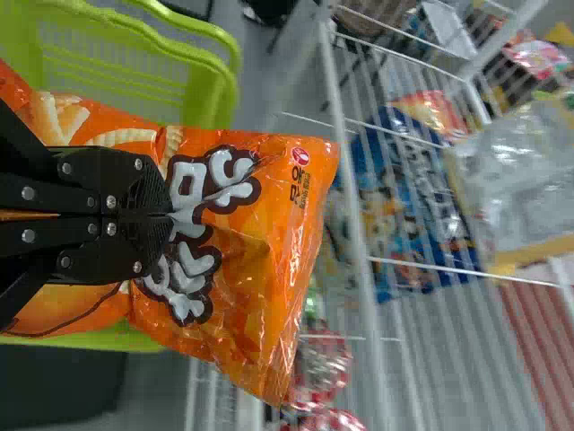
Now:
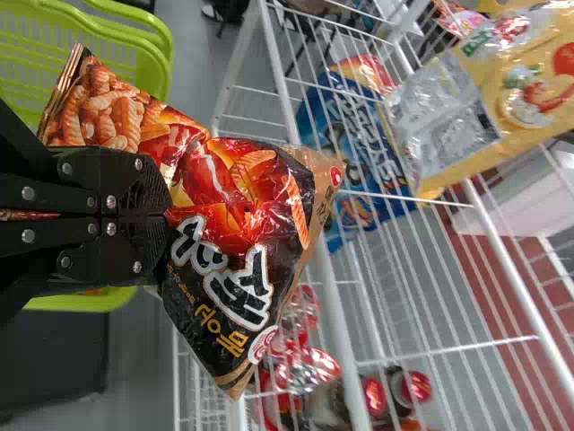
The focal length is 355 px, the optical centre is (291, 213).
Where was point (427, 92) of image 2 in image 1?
[511, 147]
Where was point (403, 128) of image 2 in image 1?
[477, 186]
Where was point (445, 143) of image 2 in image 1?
[531, 212]
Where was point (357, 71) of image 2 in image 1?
[421, 109]
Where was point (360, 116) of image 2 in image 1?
[422, 161]
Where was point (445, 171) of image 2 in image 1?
[529, 246]
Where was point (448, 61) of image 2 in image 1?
[541, 112]
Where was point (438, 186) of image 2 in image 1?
[517, 261]
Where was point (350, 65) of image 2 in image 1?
[413, 101]
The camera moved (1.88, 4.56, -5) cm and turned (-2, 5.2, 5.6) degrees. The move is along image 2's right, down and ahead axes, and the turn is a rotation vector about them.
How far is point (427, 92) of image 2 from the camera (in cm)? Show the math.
In image 1: (511, 147)
Lens distortion: small
With the camera's turn undone = (511, 147) rotated by (2, -5.2, -5.6) degrees = (463, 119)
Parallax in x = 463 - 427 = 36 px
Pixels from centre = 463 - 291 = 172 px
Depth = (focal length * move right - pixels from centre * move ahead) / parallax = (355 * 1.88 - 172 * (-5)) / 36 = (667.4 - (-860)) / 36 = 1527.4 / 36 = 42.4 cm
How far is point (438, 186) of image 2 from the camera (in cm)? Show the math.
In image 1: (517, 261)
Lens distortion: small
With the camera's turn undone = (517, 261) rotated by (2, -5.2, -5.6) degrees = (476, 227)
Parallax in y = 227 - 186 = 41 px
Pixels from centre = 227 - 213 = 14 px
Depth = (focal length * move down - pixels from centre * move ahead) / parallax = (355 * 4.56 - 14 * (-5)) / 41 = (1618.8 - (-70)) / 41 = 1688.8 / 41 = 41.2 cm
